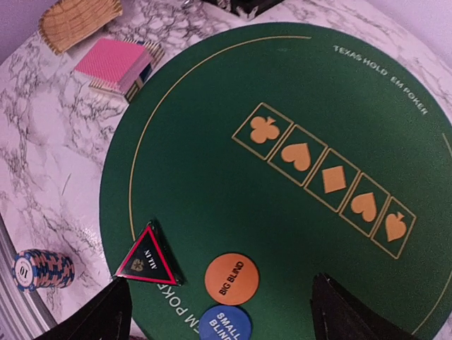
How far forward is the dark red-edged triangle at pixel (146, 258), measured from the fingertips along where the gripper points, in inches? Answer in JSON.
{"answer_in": 3.5}

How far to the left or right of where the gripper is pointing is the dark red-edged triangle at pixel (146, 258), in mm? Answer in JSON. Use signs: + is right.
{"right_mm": -69}

